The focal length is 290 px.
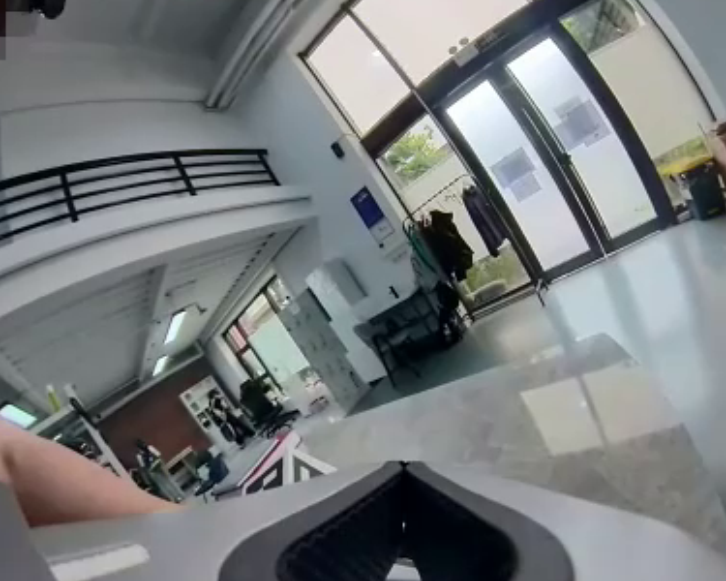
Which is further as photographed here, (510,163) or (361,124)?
(361,124)

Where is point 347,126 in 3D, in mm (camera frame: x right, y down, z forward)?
(-235, -2073, 3525)

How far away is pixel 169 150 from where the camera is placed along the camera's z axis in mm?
3168

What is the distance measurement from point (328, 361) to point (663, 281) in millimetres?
3970

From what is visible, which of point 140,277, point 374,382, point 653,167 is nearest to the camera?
point 653,167

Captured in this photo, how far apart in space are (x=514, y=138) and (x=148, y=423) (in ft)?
25.72

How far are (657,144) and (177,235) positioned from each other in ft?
15.43

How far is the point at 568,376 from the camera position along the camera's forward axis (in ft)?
1.34

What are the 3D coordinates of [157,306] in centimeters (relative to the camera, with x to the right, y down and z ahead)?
(-256.7, 15.7, 335.0)

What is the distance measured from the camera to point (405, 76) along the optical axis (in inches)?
119.14

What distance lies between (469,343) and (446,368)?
0.41 metres

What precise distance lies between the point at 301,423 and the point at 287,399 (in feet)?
3.63

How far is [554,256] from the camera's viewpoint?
2.80 metres

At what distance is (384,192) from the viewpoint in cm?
336.5

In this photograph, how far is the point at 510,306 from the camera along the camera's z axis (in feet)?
10.08

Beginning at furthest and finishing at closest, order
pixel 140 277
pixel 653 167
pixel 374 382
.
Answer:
pixel 374 382
pixel 140 277
pixel 653 167

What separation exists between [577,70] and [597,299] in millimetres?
2296

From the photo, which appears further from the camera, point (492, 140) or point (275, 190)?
point (275, 190)

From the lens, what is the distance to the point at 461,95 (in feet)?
9.24

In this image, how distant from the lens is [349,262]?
3954mm

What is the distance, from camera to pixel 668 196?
1.92 m

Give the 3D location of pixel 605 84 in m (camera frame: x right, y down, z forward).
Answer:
(2.226, -2.095, 1.958)

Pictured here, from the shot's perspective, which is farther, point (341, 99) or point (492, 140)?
point (341, 99)
